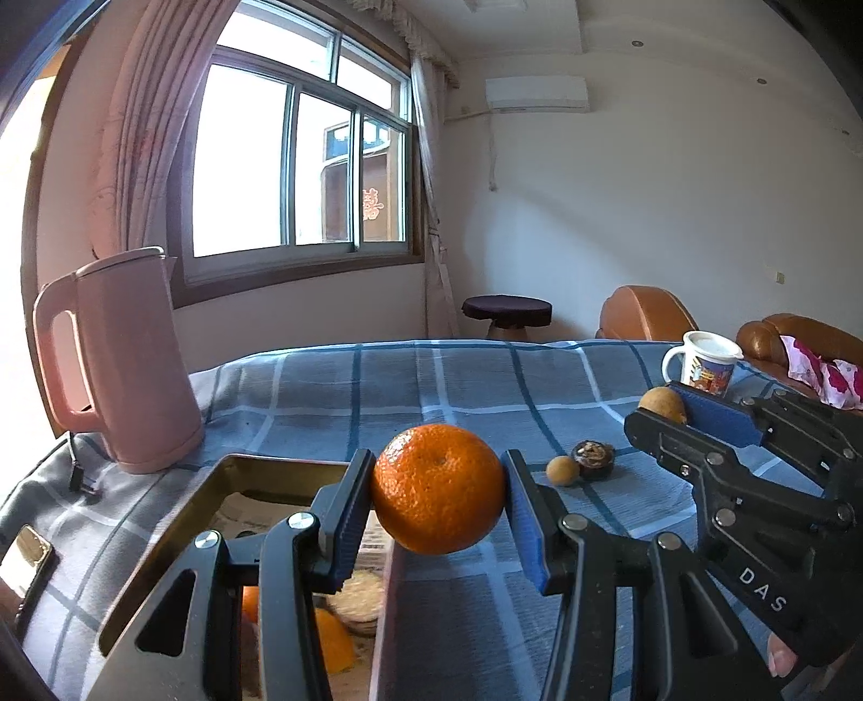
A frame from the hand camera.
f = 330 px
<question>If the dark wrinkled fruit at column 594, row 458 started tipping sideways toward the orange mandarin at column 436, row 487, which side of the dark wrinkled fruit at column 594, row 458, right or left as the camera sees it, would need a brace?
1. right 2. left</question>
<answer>2</answer>
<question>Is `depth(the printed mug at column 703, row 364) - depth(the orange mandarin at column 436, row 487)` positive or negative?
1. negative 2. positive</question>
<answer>2</answer>
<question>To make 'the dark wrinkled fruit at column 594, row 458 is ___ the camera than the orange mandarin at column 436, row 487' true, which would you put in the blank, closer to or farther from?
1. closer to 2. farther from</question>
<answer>2</answer>
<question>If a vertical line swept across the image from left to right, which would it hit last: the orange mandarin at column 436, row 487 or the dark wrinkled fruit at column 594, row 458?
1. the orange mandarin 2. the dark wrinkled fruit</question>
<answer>2</answer>
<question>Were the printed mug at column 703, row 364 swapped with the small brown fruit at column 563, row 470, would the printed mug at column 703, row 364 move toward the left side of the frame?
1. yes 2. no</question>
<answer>1</answer>
